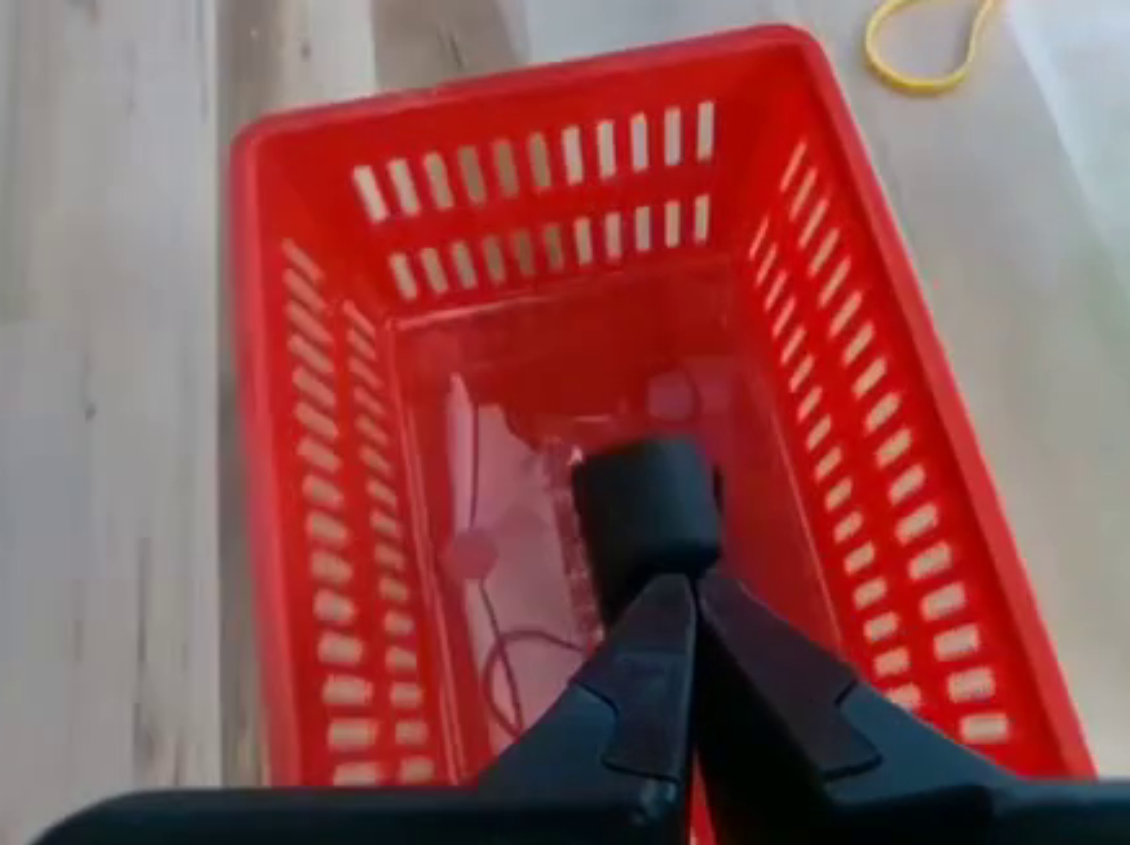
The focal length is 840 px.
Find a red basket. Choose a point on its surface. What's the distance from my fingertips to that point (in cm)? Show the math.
Where the fingertips would meet: at (699, 608), depth ≈ 10.9 cm
Red basket: at (570, 257), depth ≈ 19.7 cm
Forward = object depth - fingertip depth = 19.7 - 10.9 = 8.8 cm
Right of the fingertips ≈ -2.2 cm
Down from the fingertips ≈ -6.7 cm
Distance = sqrt(forward^2 + right^2 + down^2) = sqrt(8.8^2 + (-2.2)^2 + (-6.7)^2) = 11.3 cm
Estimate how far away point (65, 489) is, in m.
0.19
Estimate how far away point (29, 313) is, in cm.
20.9
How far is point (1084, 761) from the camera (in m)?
0.12
